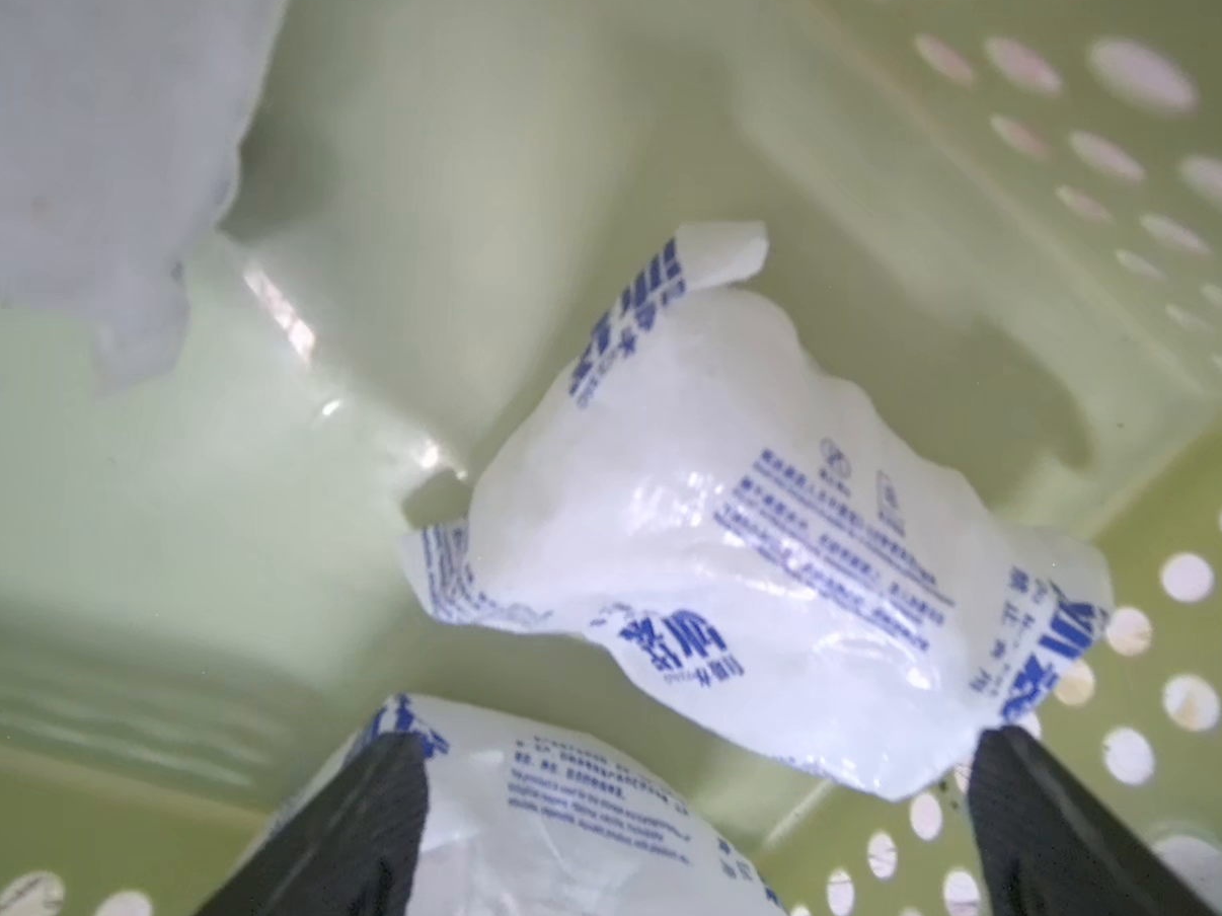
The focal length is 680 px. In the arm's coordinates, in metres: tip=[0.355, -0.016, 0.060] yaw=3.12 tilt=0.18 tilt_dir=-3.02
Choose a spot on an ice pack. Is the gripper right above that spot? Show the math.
Ice pack: pixel (739, 568)
Spot straight below the gripper: (680, 664)
Error right in the image ≈ 0.008 m
Error up in the image ≈ 0.023 m
Image right, in the arm's axes = (cos(yaw), sin(yaw)) = (cos(3.12), sin(3.12)) = (-1.000, 0.022)
Image up, in the arm's axes = (-sin(yaw), cos(yaw)) = (-0.022, -1.000)
Move = error right · image right + error up · image up = 0.008 · (-1.000, 0.022) + 0.023 · (-0.022, -1.000) = (-0.009, -0.023) m
Goal = tip + move = (0.355, -0.016) + (-0.009, -0.023) = (0.346, -0.039) m
Length of the move = √((-0.009)² + (-0.023)²) = 0.025 m
Lined up (within 0.02 m)? 0.025 ≥ 0.02, so no
